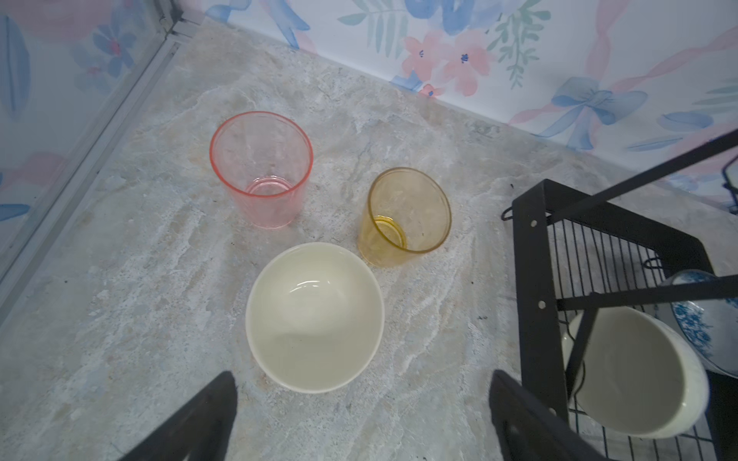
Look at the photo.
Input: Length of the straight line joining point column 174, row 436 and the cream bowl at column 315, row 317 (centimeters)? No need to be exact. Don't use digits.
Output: twenty-one centimetres
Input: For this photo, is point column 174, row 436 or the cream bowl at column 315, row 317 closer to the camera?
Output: point column 174, row 436
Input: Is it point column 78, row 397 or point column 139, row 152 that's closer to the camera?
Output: point column 78, row 397
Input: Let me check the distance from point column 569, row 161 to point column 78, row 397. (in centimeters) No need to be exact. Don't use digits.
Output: seventy-one centimetres
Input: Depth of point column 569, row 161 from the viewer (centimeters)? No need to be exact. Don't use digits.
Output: forty-seven centimetres
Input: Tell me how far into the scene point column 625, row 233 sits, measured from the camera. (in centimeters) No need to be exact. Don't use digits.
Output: thirty-nine centimetres
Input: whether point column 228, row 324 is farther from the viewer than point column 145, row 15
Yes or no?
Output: no
